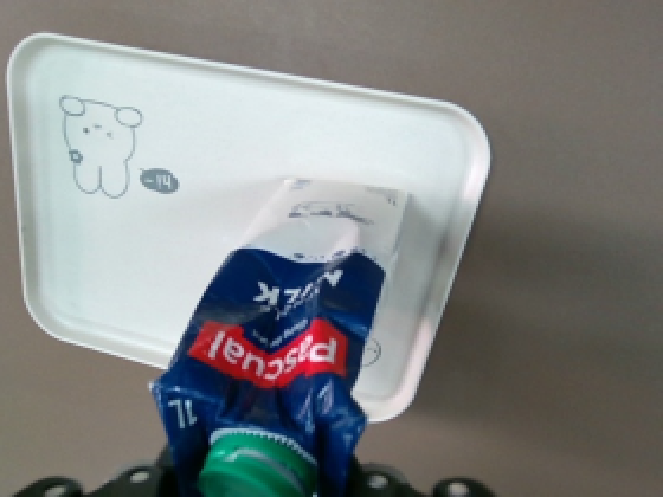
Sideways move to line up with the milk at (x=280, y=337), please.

The lateral shift required before the jaws line up with the milk at (x=280, y=337) is 0.6 cm to the right.

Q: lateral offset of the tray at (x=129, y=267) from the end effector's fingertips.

To line the gripper up with the tray at (x=129, y=267), it needs to move 11.1 cm to the left.

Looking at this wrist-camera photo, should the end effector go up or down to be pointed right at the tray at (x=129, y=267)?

From the wrist cam's viewpoint, getting the tool on the tray at (x=129, y=267) means going up.

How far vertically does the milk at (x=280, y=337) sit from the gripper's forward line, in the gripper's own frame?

In the eye-in-hand camera, the up/down gap between the gripper's aim and the milk at (x=280, y=337) is 4.5 cm up.

